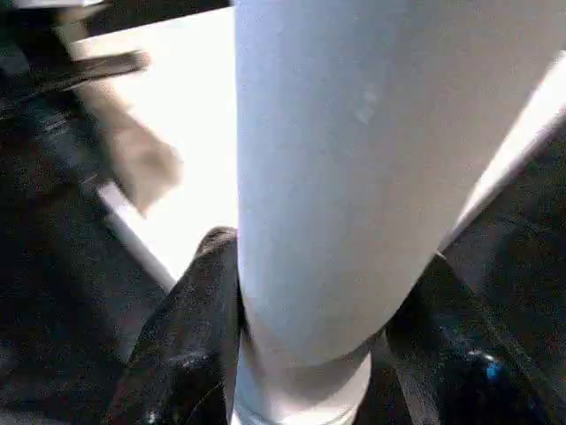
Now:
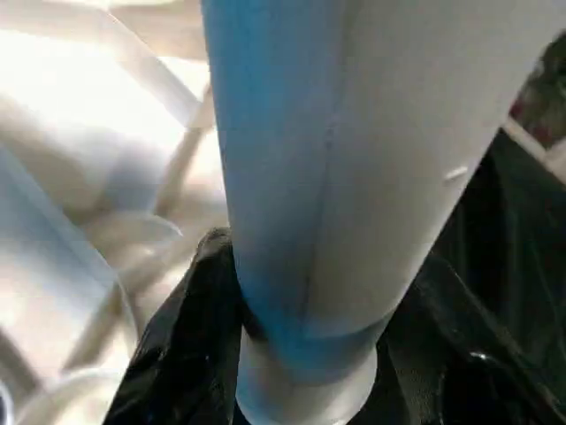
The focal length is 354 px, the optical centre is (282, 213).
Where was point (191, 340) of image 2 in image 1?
on the gripper
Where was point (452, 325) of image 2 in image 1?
on the gripper
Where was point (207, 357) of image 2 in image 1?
on the gripper
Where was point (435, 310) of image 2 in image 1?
on the gripper
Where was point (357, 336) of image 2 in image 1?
on the gripper
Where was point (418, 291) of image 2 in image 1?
on the gripper
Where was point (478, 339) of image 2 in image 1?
on the gripper
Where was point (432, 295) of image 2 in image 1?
on the gripper
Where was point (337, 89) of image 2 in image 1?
out of view
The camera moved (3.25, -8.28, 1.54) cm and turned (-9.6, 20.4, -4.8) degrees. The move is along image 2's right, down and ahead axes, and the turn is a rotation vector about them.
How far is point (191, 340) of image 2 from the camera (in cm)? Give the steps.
Match in image 1: it moves with the camera, so can't triangulate
Estimated depth ≈ 6.2 cm
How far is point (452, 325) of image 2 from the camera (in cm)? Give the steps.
Match in image 1: it moves with the camera, so can't triangulate
Estimated depth ≈ 6.5 cm
